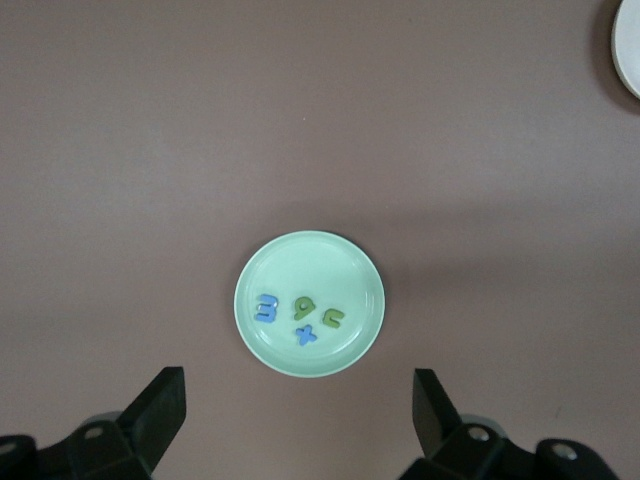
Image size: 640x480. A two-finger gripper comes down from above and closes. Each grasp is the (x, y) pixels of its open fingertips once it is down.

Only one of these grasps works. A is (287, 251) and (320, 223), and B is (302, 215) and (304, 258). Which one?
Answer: B

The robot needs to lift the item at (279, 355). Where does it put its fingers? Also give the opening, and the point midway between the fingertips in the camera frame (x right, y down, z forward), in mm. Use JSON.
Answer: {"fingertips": [[360, 298], [388, 295]], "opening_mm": 40, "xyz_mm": [71, 73, 538]}

